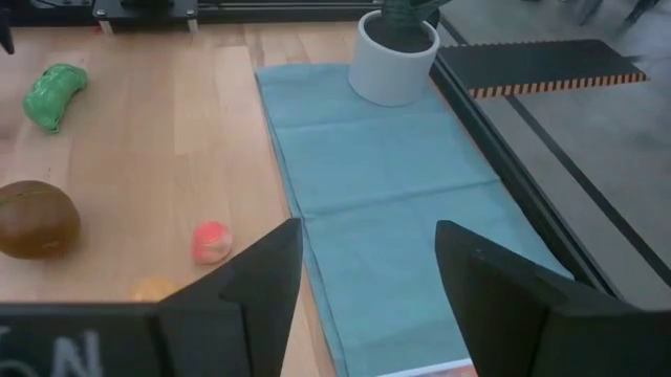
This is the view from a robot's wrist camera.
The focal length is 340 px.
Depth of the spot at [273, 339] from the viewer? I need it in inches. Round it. That's 3 in.
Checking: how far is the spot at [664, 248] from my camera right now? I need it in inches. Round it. The spot at [664, 248] sits about 57 in away.
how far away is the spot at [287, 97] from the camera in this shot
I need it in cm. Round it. I'd say 41 cm.
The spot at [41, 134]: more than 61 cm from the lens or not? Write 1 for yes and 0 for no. 0
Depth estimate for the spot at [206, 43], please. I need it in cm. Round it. Looks like 46 cm.
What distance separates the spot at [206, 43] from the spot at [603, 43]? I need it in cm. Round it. Close to 294 cm.
